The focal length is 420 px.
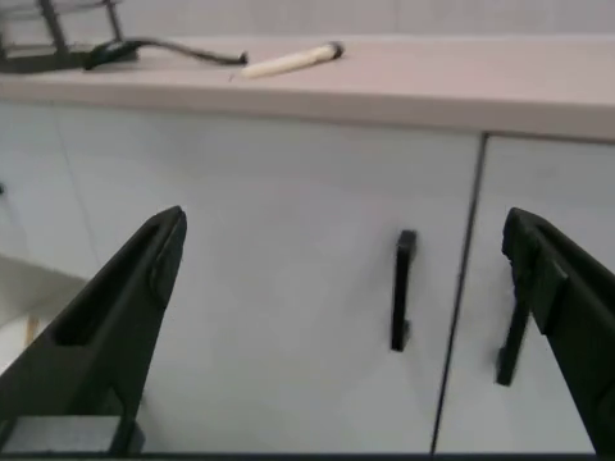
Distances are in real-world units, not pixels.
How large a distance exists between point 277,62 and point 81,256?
1.107 ft

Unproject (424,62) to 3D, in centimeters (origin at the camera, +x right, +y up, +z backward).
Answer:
(11.9, 17.1, -42.2)

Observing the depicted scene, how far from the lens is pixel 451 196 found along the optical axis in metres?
0.28

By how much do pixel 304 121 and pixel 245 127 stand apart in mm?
52

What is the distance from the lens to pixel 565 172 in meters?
0.24

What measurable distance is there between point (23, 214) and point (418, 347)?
1.619 ft

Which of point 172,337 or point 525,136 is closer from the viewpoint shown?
point 525,136

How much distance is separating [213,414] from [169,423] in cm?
10.6

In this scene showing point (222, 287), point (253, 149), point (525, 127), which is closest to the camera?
point (525, 127)

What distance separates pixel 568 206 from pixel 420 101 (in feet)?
0.37

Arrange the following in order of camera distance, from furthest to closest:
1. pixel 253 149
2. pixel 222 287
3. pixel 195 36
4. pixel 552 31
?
pixel 195 36 > pixel 552 31 > pixel 222 287 > pixel 253 149

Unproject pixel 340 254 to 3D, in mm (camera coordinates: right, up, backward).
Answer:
(26, -20, -339)

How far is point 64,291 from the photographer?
31.61 inches

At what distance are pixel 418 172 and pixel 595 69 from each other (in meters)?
0.19

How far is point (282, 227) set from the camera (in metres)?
0.35

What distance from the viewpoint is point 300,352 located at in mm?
413

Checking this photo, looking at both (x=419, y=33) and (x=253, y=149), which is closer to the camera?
(x=253, y=149)

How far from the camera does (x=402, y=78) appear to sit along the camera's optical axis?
0.32 meters

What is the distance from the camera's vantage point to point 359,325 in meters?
0.36

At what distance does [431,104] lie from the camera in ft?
0.82

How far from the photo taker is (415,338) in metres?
0.34

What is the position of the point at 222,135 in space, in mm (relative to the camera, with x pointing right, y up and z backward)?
(-69, 76, -337)

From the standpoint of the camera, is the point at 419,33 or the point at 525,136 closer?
the point at 525,136
